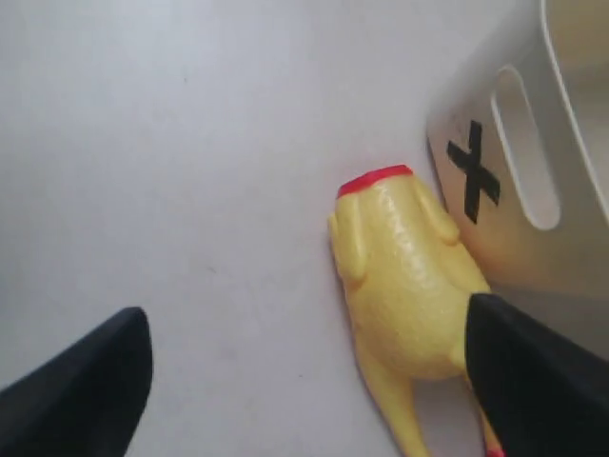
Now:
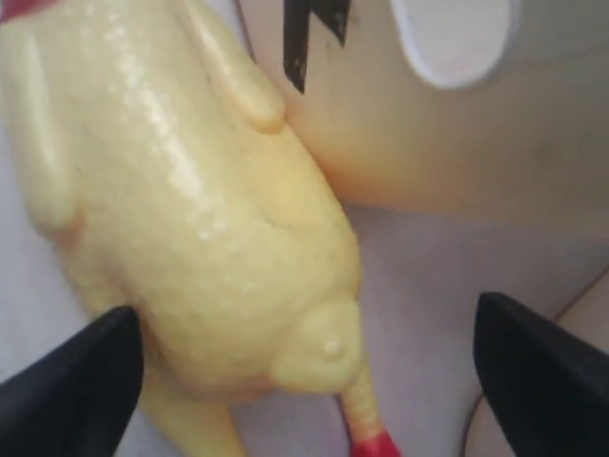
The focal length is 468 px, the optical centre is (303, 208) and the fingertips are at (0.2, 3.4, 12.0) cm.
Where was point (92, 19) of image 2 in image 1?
[382, 196]
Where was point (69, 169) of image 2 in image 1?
[366, 255]
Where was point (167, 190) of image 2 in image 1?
[408, 266]
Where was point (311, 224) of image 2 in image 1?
[473, 288]
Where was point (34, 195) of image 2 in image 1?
[350, 264]
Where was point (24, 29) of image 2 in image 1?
[353, 198]
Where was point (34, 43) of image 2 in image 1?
[357, 203]
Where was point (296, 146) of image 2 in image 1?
[464, 252]
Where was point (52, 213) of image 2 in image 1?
[356, 272]
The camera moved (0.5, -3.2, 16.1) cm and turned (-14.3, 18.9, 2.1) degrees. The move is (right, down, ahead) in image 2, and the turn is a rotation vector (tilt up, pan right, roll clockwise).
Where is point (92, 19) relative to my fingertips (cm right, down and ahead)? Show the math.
Match in image 1: (382, 196)
Lens distortion: small
Without the rotation = (382, 196) rotated by (14.3, -18.9, -2.1) degrees = (223, 75)
Disparity in x = 223 - 92 = 131 px
Pixels from centre = 223 - 303 = -80 px
Depth = (focal length * move right - pixels from centre * move ahead) / disparity = (468 * 0.5 - (-80) * 16.1) / 131 = (234 - (-1288)) / 131 = 1522 / 131 = 11.6 cm
Right of the camera = (x - centre x) * depth / focal length = (92 - 303) * 11.6 / 468 = -5.2 cm
Down from the camera = (y - centre y) * depth / focal length = (19 - 208) * 11.6 / 468 = -4.7 cm
From the fingertips = (right, down, depth) - fingertips = (-5.2, -4.7, 11.6) - (0.2, 3.4, 12.0) = (-5.4, -8.1, -0.4) cm
Would the fingertips close on that exact spot? no
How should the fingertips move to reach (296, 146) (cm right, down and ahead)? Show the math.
Match in image 1: (464, 252)
Lens distortion: small, but the point shifts too little to triangulate reliably
Depth by eye: about 13.7 cm
Right of the camera = (x - centre x) * depth / focal length = (296 - 303) * 13.7 / 468 = -0.2 cm
Down from the camera = (y - centre y) * depth / focal length = (146 - 208) * 13.7 / 468 = -1.8 cm
From the fingertips = (right, down, depth) - fingertips = (-0.2, -1.8, 13.7) - (0.2, 3.4, 12.0) = (-0.4, -5.2, 1.7) cm
Would the fingertips close on that exact spot? no
